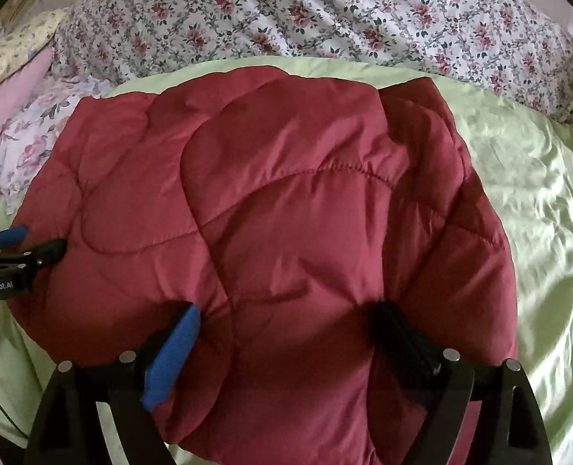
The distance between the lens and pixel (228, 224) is 0.112 m.
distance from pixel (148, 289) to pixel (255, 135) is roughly 0.099 m
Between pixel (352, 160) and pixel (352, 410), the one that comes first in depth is pixel (352, 410).
